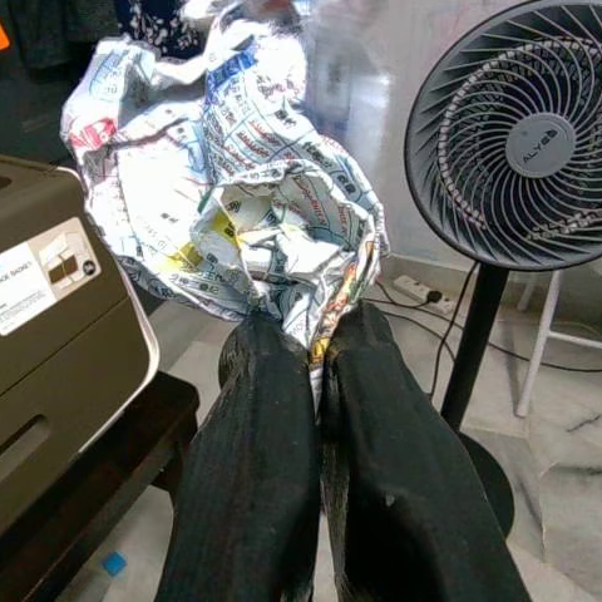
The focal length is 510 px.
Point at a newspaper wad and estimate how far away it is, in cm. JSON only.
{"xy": [231, 210], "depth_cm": 9.5}
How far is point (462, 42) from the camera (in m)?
0.487
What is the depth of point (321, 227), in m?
0.092
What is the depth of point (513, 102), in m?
0.489
